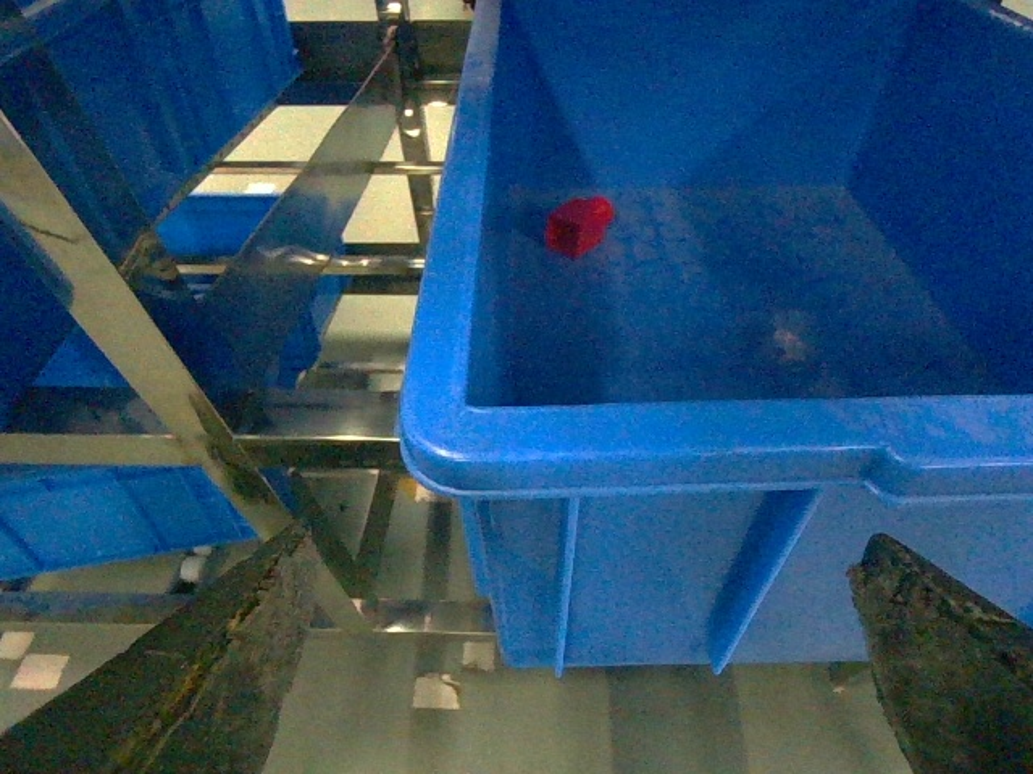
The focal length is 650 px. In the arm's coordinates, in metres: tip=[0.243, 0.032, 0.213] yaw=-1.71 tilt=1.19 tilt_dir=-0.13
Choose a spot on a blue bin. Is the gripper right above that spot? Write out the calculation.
Blue bin: pixel (646, 434)
Going straight down, the gripper lands: below the image
Error right in the image ≈ 0.017 m
Error up in the image ≈ 0.048 m
Image right, in the arm's axes = (cos(yaw), sin(yaw)) = (cos(-1.71), sin(-1.71)) = (-0.139, -0.990)
Image up, in the arm's axes = (-sin(yaw), cos(yaw)) = (0.990, -0.139)
Move = error right * image right + error up * image up = 0.017 * (-0.139, -0.990) + 0.048 * (0.990, -0.139) = (0.045, -0.024) m
Goal = tip + move = (0.243, 0.032) + (0.045, -0.024) = (0.288, 0.008) m
Distance to move = sqrt(0.045^2 + (-0.024)^2) = 0.051 m
Lined up (within 0.02 m)? 0.051 >= 0.02, so no
